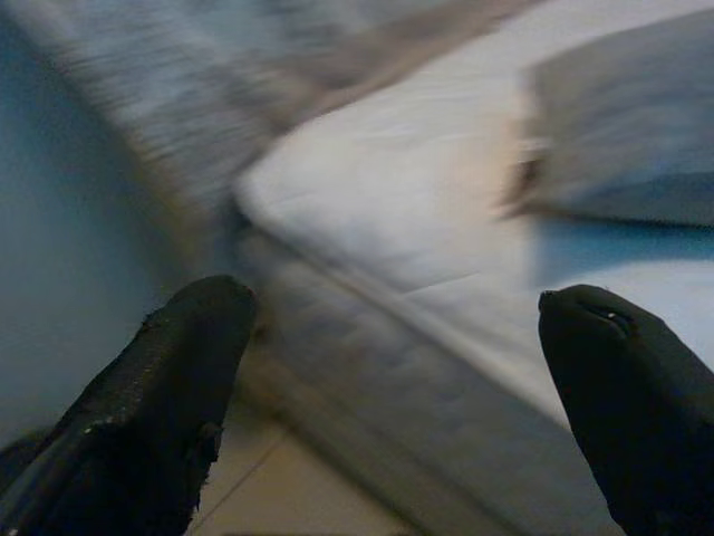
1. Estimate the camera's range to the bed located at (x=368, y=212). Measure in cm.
The camera is 48.6 cm from the bed located at (x=368, y=212).
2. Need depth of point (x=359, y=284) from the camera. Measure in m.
That's 0.464 m.
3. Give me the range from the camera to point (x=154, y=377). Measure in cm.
That's 6.4 cm.
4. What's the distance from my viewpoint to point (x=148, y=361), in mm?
It's about 66 mm away.
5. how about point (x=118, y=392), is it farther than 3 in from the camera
No
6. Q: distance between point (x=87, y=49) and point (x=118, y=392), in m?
Looks like 0.480 m.
